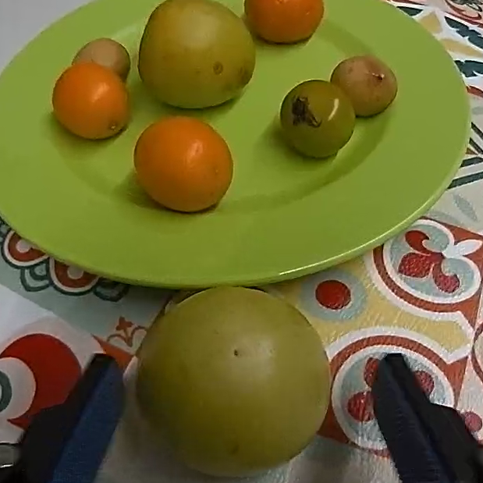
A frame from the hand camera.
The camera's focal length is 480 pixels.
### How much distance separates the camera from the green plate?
about 159 millimeters

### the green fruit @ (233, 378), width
about 44 millimeters

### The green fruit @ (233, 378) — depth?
about 101 millimeters

